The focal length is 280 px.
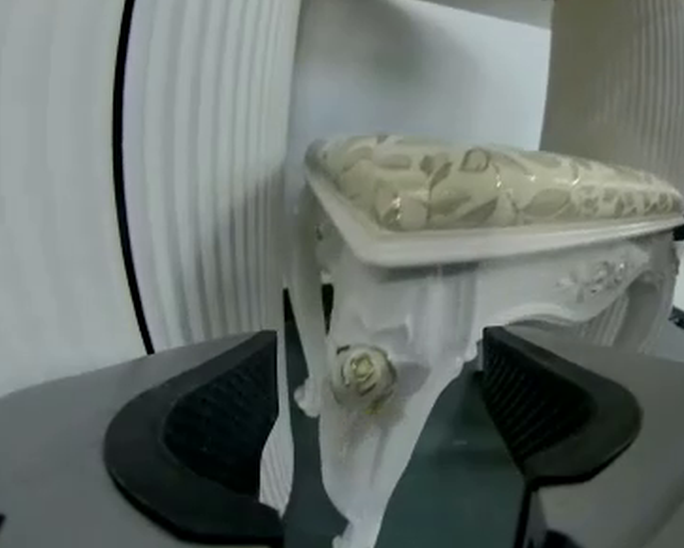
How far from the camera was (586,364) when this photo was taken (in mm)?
52

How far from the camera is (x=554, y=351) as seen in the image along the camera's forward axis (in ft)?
0.202

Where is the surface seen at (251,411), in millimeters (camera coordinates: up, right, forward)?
(-39, -25, 80)

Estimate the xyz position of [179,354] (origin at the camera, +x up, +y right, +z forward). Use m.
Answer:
(-0.022, -0.041, 0.070)

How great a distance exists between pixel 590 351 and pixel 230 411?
0.293 feet

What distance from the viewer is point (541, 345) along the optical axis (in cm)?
6.6

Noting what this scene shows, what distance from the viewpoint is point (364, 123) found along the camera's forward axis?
1.753 feet

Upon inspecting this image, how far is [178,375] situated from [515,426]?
0.088 metres

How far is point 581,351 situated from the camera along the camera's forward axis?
0.058 metres

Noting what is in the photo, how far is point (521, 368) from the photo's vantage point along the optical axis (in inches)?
2.64

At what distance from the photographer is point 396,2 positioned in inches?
15.93

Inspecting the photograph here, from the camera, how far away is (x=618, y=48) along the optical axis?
194 millimetres

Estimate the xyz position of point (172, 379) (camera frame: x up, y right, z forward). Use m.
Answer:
(-0.025, -0.037, 0.061)

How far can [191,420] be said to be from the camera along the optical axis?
57 mm
